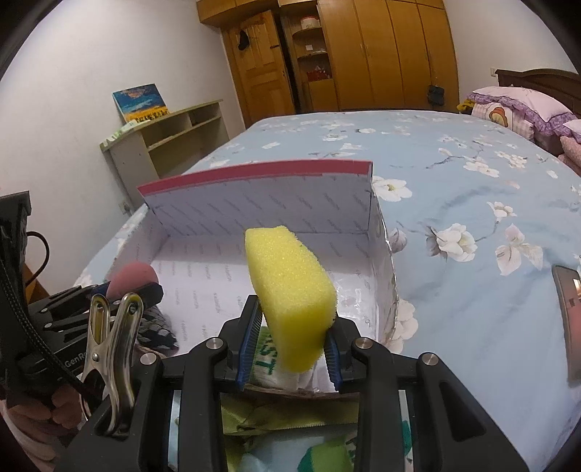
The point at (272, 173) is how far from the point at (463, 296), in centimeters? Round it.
It comes to 21 centimetres.
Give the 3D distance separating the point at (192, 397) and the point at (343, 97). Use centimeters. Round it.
approx 288 centimetres
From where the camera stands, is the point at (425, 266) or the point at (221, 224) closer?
I'd say the point at (425, 266).
